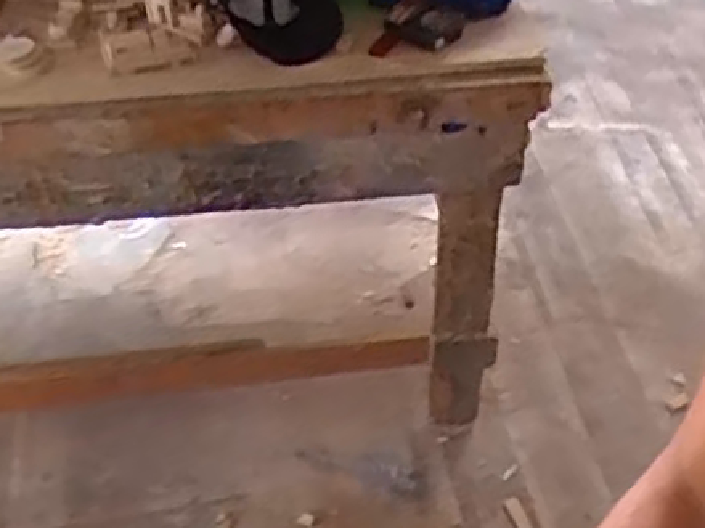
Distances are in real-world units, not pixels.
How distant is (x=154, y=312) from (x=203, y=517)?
0.523 meters

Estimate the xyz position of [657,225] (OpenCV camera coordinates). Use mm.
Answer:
(666, -83, 2153)

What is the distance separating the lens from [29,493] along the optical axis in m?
1.664

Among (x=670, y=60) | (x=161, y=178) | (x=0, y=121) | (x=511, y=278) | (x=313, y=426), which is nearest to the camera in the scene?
(x=0, y=121)

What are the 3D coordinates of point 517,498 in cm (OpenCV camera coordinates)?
(28.0, 39.7, 163.5)

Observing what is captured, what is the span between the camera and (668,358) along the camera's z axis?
1846 millimetres

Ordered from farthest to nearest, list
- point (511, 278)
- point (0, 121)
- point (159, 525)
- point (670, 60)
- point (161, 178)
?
point (670, 60) → point (511, 278) → point (159, 525) → point (161, 178) → point (0, 121)

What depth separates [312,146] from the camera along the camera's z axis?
1310 millimetres

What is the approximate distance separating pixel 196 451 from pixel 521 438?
0.574 metres

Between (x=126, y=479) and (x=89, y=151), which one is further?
(x=126, y=479)

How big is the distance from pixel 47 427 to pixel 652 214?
4.460 feet

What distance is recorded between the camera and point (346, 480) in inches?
66.35

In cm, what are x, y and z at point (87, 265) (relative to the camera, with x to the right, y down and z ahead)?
(-57.3, 0.4, 207.9)

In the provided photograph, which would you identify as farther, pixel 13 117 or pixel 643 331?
pixel 643 331

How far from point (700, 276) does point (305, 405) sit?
89.3 cm

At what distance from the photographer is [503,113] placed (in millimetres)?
1293

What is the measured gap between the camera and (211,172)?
1311mm

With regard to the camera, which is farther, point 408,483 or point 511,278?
point 511,278

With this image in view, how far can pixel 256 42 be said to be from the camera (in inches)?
50.91

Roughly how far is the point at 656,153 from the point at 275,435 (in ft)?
3.795

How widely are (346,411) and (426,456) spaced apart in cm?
17.9

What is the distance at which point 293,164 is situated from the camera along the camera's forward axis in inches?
52.01

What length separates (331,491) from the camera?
166.4cm
